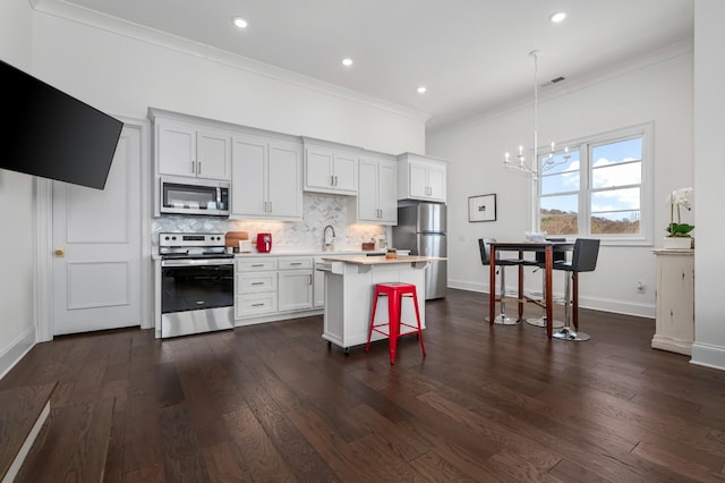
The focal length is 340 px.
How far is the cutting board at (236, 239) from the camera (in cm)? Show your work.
Endpoints: (224, 238), (248, 238)
Physical size ≈ 31.6 cm
Size in the image = 248 - 224 = 24 px
Depth = focal length * physical size / size in the image = 340 * 31.6 / 24 = 447.7 cm
